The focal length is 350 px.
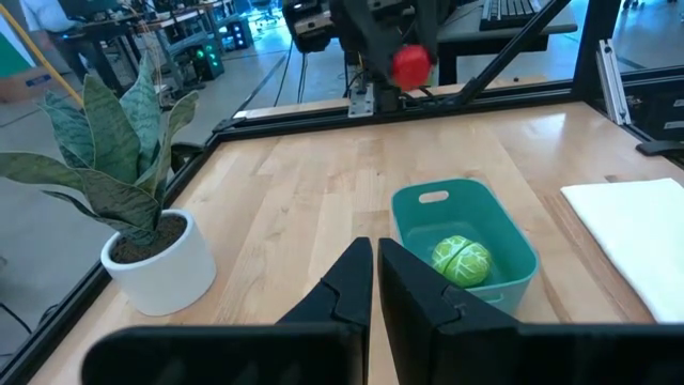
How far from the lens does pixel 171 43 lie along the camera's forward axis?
4198mm

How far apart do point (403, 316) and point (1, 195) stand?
3.672m

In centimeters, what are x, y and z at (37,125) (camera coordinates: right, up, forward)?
(-348.3, 80.2, 388.6)

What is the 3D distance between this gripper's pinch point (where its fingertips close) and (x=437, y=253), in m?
0.237

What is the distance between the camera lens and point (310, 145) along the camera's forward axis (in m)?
0.659

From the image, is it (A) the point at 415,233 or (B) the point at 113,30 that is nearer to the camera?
(A) the point at 415,233

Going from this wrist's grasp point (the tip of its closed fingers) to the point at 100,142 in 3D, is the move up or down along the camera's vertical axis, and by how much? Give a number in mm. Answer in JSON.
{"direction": "up", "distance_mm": 64}

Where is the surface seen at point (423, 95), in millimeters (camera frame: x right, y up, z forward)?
(168, 215, 737)

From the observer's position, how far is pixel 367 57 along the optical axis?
29.7cm

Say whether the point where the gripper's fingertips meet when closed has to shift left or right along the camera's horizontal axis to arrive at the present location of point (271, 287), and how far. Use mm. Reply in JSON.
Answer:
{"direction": "left", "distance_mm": 90}

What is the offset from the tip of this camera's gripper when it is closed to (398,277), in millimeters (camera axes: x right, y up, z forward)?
(2, 0, -29)

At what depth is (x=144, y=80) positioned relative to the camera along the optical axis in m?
0.349

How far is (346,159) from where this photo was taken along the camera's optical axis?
594 millimetres

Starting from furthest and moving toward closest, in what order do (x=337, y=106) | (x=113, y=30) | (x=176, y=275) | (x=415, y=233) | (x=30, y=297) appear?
(x=113, y=30), (x=30, y=297), (x=337, y=106), (x=415, y=233), (x=176, y=275)

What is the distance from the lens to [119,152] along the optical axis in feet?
1.005

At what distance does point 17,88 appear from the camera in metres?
4.988

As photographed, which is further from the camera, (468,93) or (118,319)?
(468,93)

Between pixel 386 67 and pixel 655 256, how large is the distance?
0.310 m

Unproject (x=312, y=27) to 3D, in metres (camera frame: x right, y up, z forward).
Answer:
(-0.029, 0.154, 0.313)

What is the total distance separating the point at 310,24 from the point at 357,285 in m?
0.297

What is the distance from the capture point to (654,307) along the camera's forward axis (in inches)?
11.18

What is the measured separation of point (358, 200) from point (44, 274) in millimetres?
2058

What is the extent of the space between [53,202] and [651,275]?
312.4cm

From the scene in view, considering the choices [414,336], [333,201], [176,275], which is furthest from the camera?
[333,201]

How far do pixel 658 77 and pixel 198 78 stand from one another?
4.876m

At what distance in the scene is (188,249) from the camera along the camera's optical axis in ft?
1.181

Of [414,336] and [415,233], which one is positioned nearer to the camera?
[414,336]
